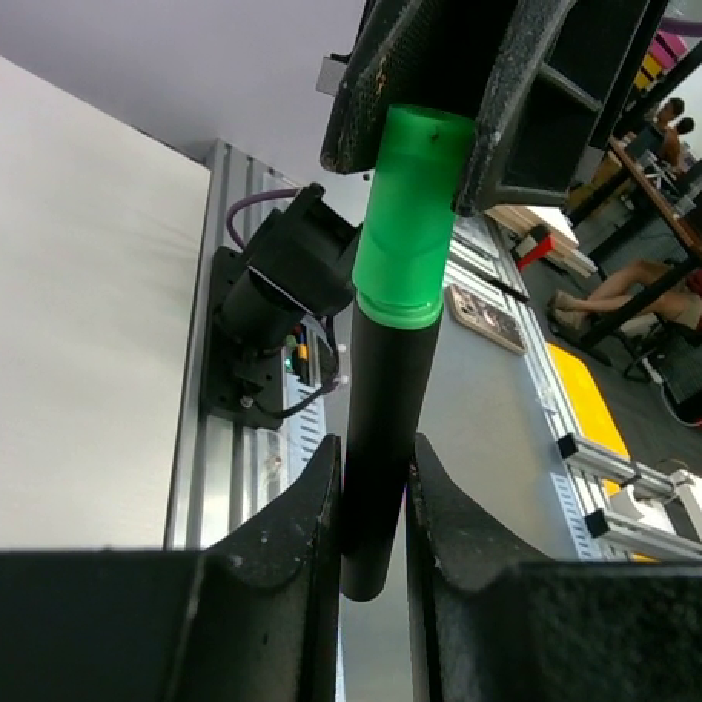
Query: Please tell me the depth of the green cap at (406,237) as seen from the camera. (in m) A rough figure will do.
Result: Roughly 0.09 m from the viewpoint.
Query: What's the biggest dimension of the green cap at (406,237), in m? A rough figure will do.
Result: 0.03 m or so.
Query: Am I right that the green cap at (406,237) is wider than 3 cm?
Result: Nope.
